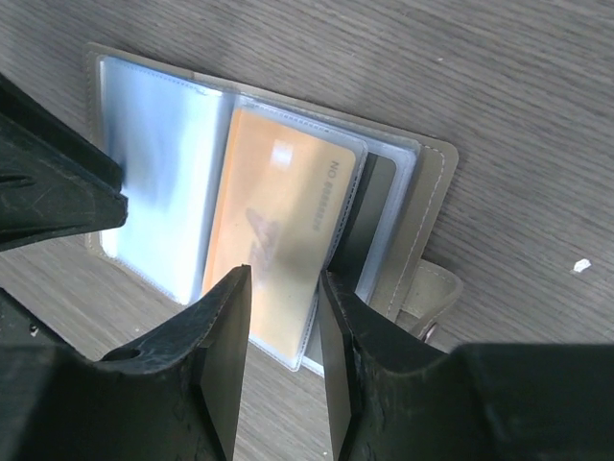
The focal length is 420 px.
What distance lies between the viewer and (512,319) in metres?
0.14

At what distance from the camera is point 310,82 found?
0.15m

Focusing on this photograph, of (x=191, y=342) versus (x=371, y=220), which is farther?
(x=371, y=220)

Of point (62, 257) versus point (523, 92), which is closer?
point (523, 92)

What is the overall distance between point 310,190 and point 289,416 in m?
0.11

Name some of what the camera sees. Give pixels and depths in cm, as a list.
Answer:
- dark card (373, 192): 14.2 cm

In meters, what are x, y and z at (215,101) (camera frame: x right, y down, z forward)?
(-0.034, -0.048, 0.153)

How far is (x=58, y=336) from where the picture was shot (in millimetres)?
253

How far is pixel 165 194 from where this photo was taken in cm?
17.6

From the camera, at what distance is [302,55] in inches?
5.77

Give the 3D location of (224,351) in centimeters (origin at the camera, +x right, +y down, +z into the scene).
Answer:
(-1.9, 2.8, 9.5)

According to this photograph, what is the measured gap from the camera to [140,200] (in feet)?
0.60

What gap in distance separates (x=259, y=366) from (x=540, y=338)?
11.7cm

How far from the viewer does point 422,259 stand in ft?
0.49

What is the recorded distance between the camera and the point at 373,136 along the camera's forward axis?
0.468ft

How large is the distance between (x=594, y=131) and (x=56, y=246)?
0.25m

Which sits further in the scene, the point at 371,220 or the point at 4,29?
the point at 4,29

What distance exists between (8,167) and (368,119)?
0.12m
